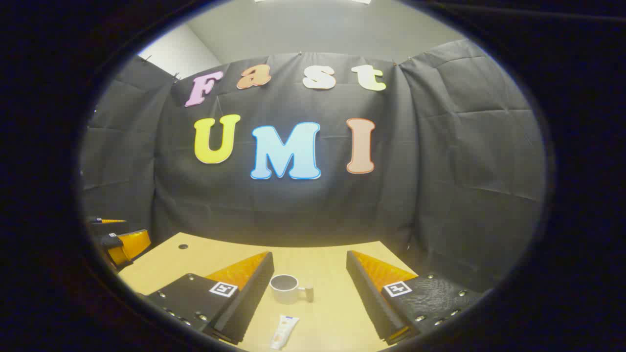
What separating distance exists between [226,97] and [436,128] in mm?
1420

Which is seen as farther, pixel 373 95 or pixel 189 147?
pixel 373 95

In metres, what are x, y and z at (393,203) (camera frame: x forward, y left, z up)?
(0.858, -0.485, -0.163)

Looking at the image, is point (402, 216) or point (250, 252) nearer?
point (250, 252)

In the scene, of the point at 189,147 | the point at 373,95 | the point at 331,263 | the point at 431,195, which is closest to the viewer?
the point at 331,263

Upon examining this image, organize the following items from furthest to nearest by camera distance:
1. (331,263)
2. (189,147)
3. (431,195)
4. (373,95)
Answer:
(373,95) → (189,147) → (431,195) → (331,263)

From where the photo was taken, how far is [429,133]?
756 mm

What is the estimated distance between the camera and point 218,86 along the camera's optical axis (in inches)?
32.40

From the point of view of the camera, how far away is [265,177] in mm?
817

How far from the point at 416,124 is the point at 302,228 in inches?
41.62

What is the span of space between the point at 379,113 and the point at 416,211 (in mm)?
755

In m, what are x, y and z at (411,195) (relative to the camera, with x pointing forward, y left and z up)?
(0.852, -0.611, -0.113)

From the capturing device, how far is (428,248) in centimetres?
58.6

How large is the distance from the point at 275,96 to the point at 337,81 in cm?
44.7

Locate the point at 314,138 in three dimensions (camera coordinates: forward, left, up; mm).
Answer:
(849, -4, 265)

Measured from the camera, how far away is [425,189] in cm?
74.0

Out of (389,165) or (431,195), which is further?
(389,165)

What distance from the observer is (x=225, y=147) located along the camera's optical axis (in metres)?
0.834

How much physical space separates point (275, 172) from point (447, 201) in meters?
0.929

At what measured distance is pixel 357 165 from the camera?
0.863 meters

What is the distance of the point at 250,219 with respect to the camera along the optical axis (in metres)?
0.811

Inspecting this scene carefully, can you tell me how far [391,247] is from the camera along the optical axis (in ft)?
2.825

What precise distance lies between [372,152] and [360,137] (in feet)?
0.409
